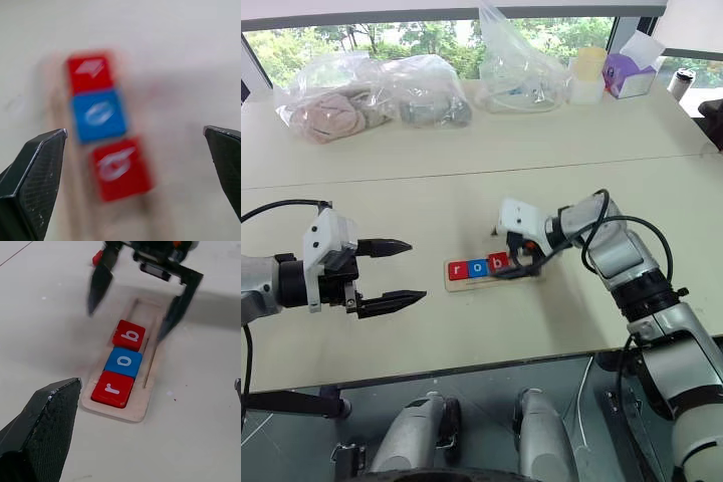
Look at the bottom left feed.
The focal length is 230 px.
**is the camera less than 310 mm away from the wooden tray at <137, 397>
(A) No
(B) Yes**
(B)

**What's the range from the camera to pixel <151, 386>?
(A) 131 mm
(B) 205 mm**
(B)

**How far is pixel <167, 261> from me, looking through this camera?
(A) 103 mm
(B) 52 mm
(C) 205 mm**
(C)

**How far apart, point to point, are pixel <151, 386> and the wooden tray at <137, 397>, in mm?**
18 mm

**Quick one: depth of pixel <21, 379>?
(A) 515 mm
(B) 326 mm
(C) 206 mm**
(C)

